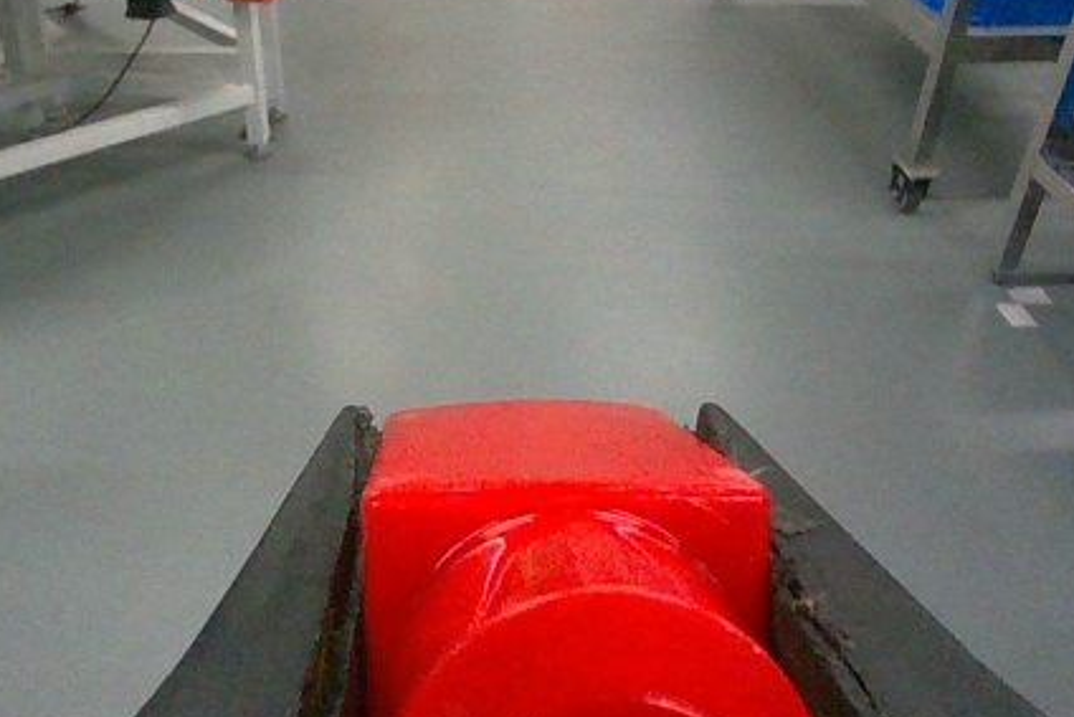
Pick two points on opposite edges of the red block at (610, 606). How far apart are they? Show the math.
Real span ≈ 3.1 cm
Endpoints: (366, 606), (766, 606)
Span in pixels = 766 − 366 = 400 px
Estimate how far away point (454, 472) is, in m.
0.081
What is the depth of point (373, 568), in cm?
7.8
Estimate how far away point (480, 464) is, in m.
0.082
